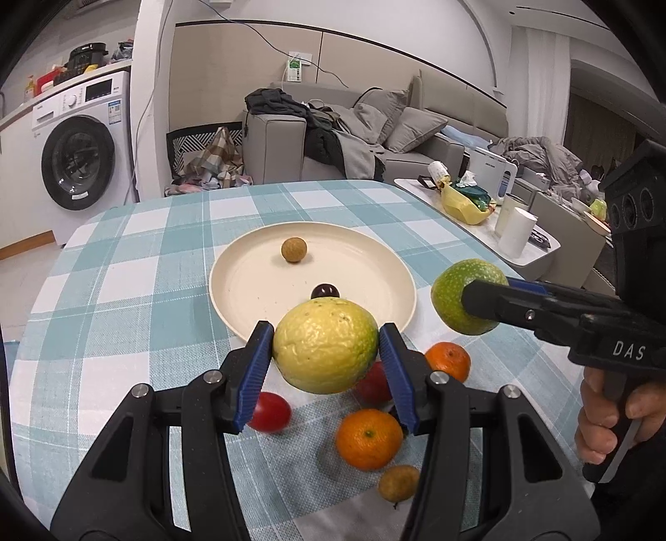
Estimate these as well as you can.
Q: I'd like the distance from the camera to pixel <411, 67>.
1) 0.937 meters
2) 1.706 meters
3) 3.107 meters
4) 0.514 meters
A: 2
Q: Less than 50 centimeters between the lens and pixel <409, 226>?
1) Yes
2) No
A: 1
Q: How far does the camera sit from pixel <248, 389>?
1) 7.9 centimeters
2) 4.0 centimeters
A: 1
